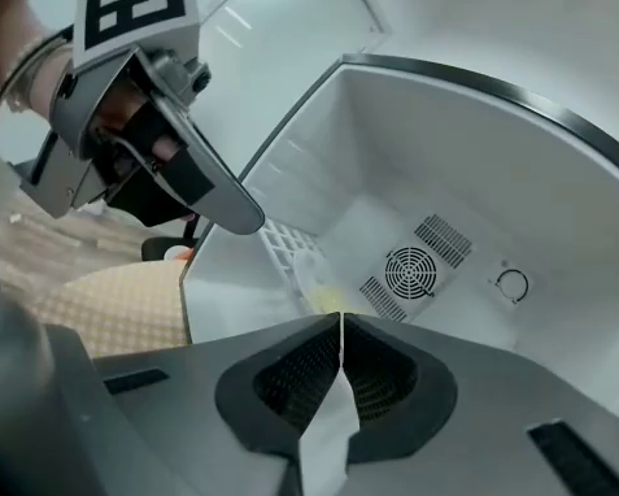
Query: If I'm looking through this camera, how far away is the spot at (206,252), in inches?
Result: I'd estimate 11.7 in.
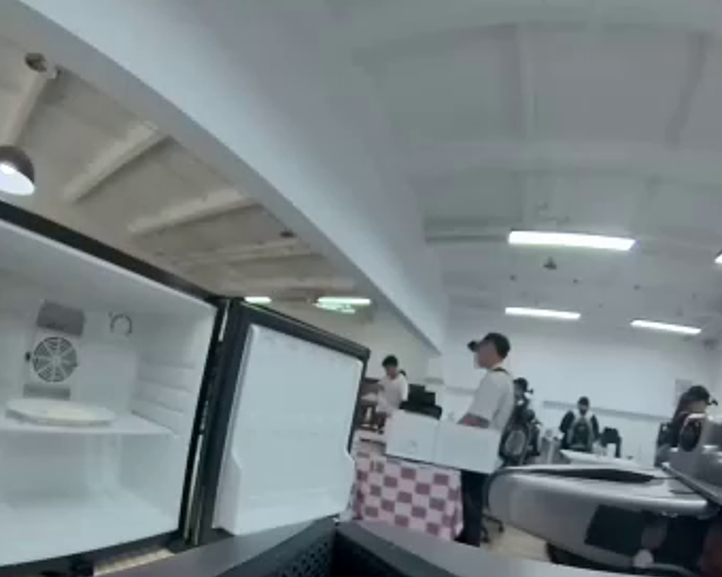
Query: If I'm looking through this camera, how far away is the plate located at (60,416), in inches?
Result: I'd estimate 12.2 in.
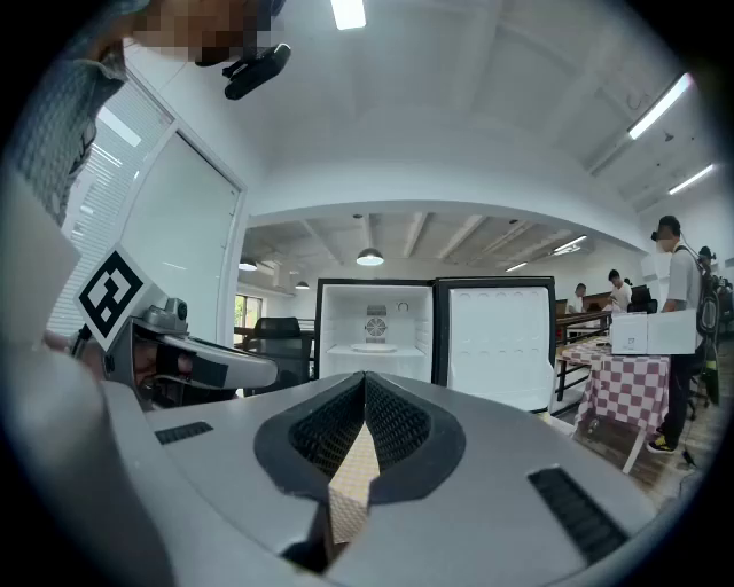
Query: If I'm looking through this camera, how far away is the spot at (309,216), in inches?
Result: I'd estimate 64.9 in.
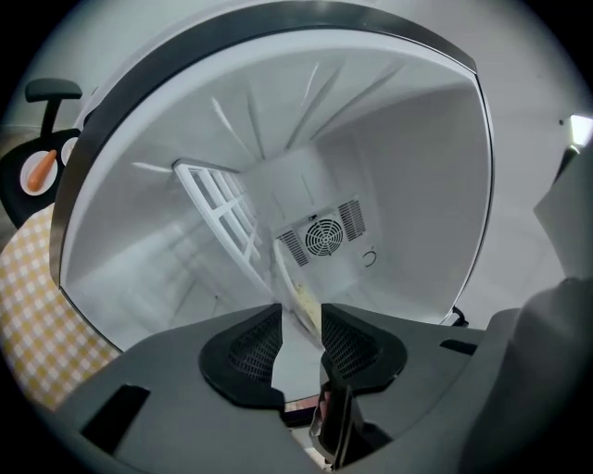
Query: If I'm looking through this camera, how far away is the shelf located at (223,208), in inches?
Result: I'd estimate 3.5 in.
